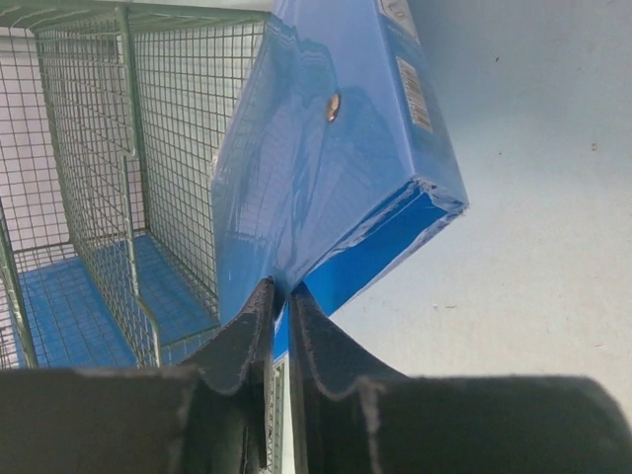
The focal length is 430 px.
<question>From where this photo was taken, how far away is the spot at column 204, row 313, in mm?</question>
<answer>Around 395 millimeters.</answer>
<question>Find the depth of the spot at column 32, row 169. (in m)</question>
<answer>Around 0.50 meters.</answer>
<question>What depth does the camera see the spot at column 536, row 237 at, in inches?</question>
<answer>Around 6 inches.</answer>
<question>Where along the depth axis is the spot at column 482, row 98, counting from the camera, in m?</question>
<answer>Around 0.15 meters.</answer>
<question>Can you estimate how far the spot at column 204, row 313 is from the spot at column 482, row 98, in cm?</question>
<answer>Around 32 centimeters.</answer>
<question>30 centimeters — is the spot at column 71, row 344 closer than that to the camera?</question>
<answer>No.</answer>
